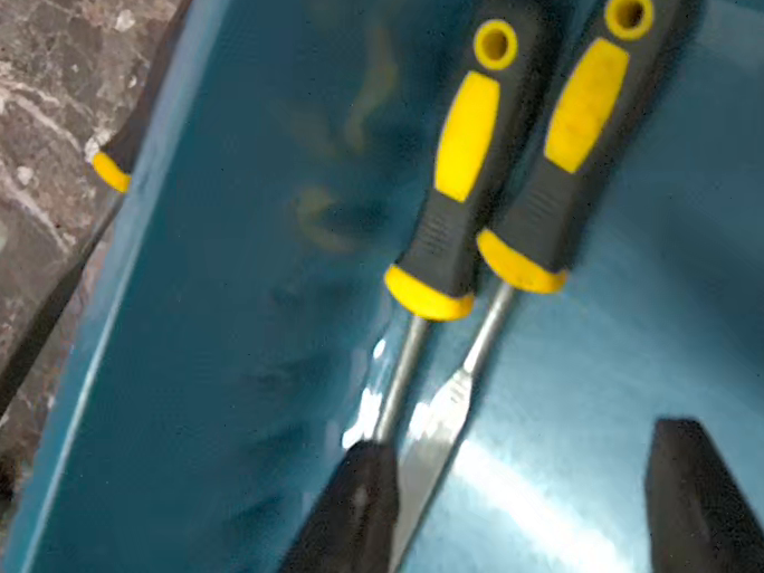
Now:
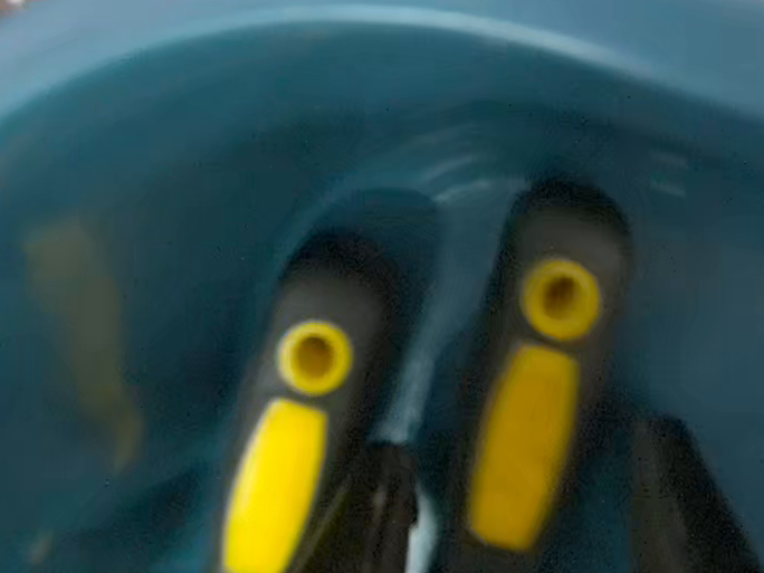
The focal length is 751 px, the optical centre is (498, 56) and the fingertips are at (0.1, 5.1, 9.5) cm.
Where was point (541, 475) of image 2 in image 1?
[595, 124]
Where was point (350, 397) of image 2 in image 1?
[518, 78]
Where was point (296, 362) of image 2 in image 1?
[484, 47]
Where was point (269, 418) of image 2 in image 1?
[465, 84]
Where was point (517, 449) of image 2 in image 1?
[583, 106]
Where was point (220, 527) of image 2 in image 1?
[433, 160]
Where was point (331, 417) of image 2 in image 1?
[503, 88]
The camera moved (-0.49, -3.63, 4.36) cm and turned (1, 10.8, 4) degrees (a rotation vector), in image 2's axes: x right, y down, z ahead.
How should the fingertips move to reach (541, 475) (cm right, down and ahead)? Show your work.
Same point in image 1: (595, 124)
Lens distortion: small
Corrected for the turn = (595, 124) rotated by (-1, -10.8, -4) degrees = (458, 135)
Disparity in y = 135 − 475 = -340 px
Pixels from centre = 135 − 56 = 79 px
Depth = (focal length × move down − pixels from centre × move ahead) / disparity = (751 × (-3.63) − 79 × 4.36) / (-340) = (-2726.13 − 344.44) / (-340) = -3070.57 / (-340) = 9.0 cm
Right of the camera ≈ 0.5 cm
Down from the camera ≈ 4.7 cm
From the fingertips = (right, down, depth) − fingertips = (0.5, 4.7, 9.0) − (0.1, 5.1, 9.5) = (0.4, -0.4, -0.5) cm
Between the fingers? yes
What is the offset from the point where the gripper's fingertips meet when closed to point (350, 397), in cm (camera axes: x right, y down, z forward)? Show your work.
Same point in image 1: (518, 78)
Lens distortion: small
Corrected for the turn = (518, 78) rotated by (-1, -10.8, -4) degrees = (377, 95)
Disparity in y = 95 − 397 = -302 px
Pixels from centre = 95 − 56 = 39 px
Depth = (focal length × move down − pixels from centre × move ahead) / disparity = (751 × (-3.63) − 39 × 4.36) / (-302) = (-2726.13 − 170.04) / (-302) = -2896.17 / (-302) = 9.6 cm
Right of the camera ≈ -1.9 cm
Down from the camera ≈ 4.1 cm
From the fingertips = (right, down, depth) − fingertips = (-1.9, 4.1, 9.6) − (0.1, 5.1, 9.5) = (-2.0, -1.0, 0.1) cm
Between the fingers? maybe
